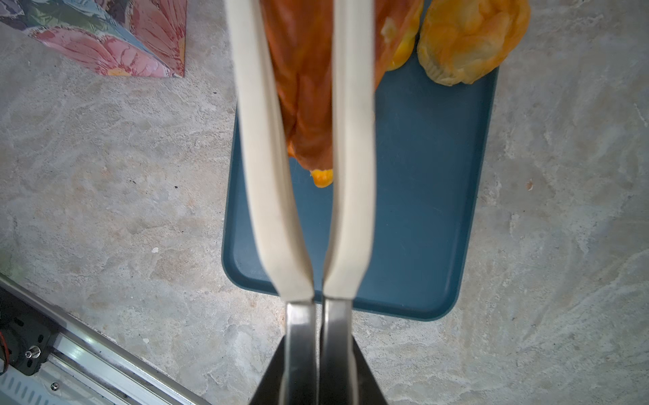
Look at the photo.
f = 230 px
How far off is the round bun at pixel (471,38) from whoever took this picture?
7.8 inches.
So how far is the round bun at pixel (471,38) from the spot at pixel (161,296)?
16.4 inches.
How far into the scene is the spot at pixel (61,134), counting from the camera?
11.4 inches.
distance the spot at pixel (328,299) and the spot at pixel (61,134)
16.2 inches.
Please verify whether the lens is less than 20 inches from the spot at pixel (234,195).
Yes.
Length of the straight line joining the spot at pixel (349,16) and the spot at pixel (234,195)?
9.3 inches.
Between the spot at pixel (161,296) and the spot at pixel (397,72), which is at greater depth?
The spot at pixel (161,296).
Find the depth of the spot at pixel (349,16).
2.2 inches.
